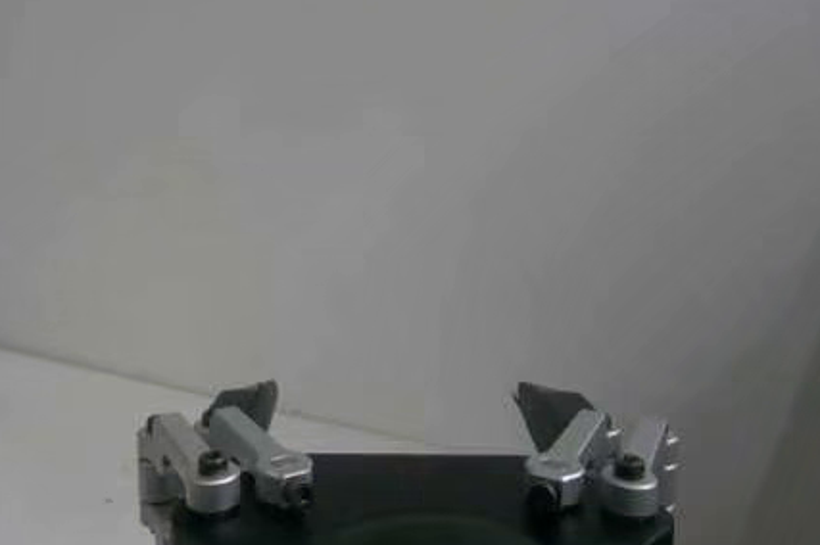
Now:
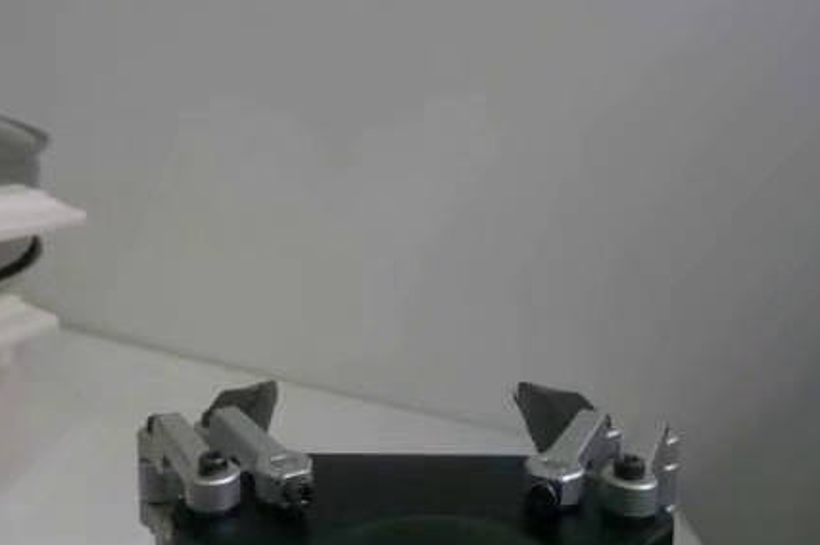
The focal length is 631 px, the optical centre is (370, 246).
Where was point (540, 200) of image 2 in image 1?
[460, 213]
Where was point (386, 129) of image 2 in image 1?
[308, 140]
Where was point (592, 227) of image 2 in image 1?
[511, 240]
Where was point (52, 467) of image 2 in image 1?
out of view
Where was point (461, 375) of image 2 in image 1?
[384, 388]
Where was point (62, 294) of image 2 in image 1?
out of view
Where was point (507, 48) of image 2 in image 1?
[428, 63]
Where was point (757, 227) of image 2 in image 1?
[668, 241]
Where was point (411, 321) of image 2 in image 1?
[334, 334]
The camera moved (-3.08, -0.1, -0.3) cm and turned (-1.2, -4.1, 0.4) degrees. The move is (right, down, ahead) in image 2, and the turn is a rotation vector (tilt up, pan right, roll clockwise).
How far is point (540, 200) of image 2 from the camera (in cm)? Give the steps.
Same point in image 1: (460, 213)
Lens distortion: small
Without the rotation = (460, 213) rotated by (1.2, 4.1, -0.4) degrees = (506, 198)
Parallax in x = 506 − 540 = -34 px
Pixels from centre = 506 − 370 = 136 px
Depth = (focal length × move right − pixels from centre × move ahead) ÷ parallax = (631 × (-3.08) − 136 × (-0.3)) ÷ (-34) = (-1943.48 − (-40.8)) ÷ (-34) = -1902.68 ÷ (-34) = 56.0 cm
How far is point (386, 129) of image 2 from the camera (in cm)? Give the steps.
Same point in image 1: (308, 140)
Lens distortion: small
Without the rotation = (308, 140) rotated by (1.2, 4.1, -0.4) degrees = (352, 127)
Parallax in x = 352 − 386 = -34 px
Pixels from centre = 352 − 370 = -18 px
Depth = (focal length × move right − pixels from centre × move ahead) ÷ parallax = (631 × (-3.08) − (-18) × (-0.3)) ÷ (-34) = (-1943.48 − 5.4) ÷ (-34) = -1948.88 ÷ (-34) = 57.3 cm
